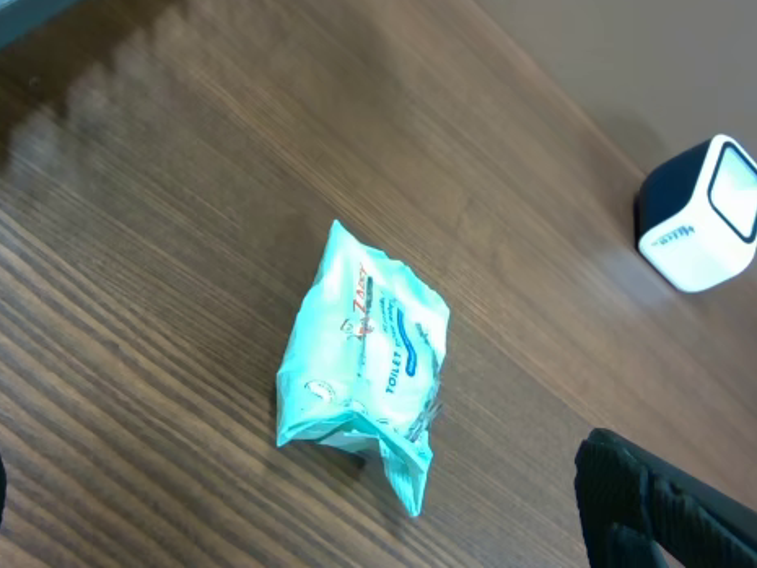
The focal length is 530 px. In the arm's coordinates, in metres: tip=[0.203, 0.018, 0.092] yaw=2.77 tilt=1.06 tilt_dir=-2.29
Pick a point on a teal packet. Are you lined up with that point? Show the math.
Teal packet: pixel (357, 378)
Going straight down, the gripper lands at: (128, 509)
Offset right in the image ≈ 0.073 m
Offset up in the image ≈ 0.050 m
Image right, in the arm's axes = (cos(yaw), sin(yaw)) = (cos(2.77), sin(2.77)) = (-0.932, 0.363)
Image up, in the arm's axes = (-sin(yaw), cos(yaw)) = (-0.363, -0.932)
Move = offset right * image right + offset up * image up = 0.073 * (-0.932, 0.363) + 0.050 * (-0.363, -0.932) = (-0.086, -0.020) m
Goal = tip + move = (0.203, 0.018) + (-0.086, -0.020) = (0.117, -0.002) m
Distance to move = sqrt((-0.086)^2 + (-0.020)^2) = 0.088 m
Lined up (within 0.02 m)? 0.088 >= 0.02, so no
